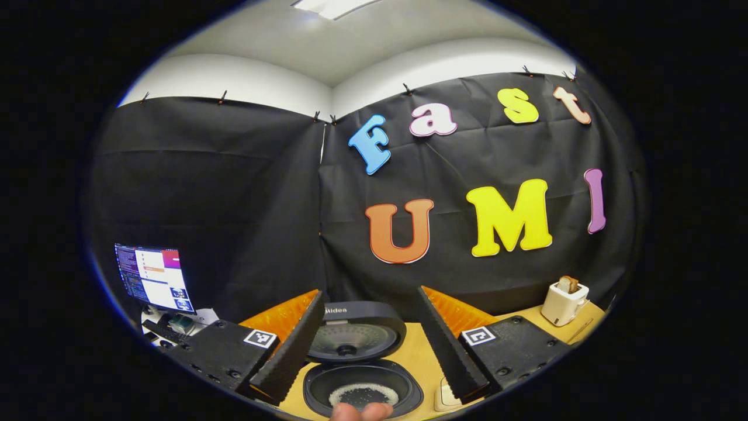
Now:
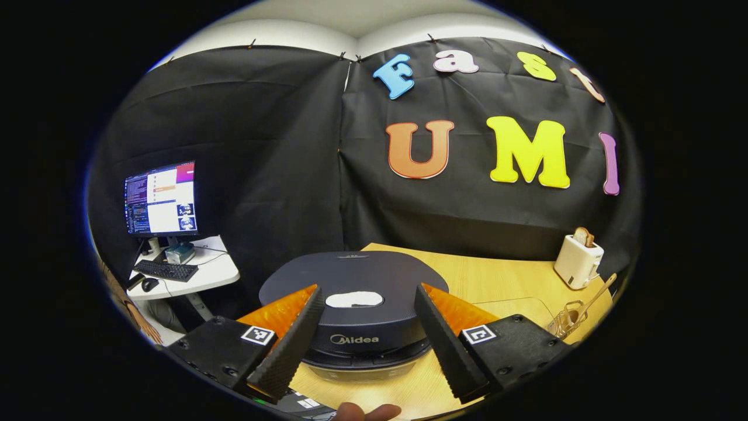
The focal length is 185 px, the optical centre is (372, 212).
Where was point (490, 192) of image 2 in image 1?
[472, 268]
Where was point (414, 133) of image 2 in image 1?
[394, 215]
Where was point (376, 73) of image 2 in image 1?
[351, 141]
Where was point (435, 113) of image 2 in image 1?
[414, 189]
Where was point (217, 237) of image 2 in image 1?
[210, 310]
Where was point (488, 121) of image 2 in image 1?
[468, 196]
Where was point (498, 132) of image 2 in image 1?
[479, 206]
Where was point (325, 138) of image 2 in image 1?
[305, 218]
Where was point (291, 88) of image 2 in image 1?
[267, 164]
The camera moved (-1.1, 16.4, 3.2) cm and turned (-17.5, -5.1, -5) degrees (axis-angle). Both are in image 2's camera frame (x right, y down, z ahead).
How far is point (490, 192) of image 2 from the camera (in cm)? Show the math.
Same point in image 1: (472, 268)
Lens distortion: too large to triangulate
Depth by eye ≈ 55.4 cm
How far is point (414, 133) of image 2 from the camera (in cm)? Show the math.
Same point in image 1: (394, 215)
Lens distortion: too large to triangulate
Depth by eye ≈ 69.6 cm
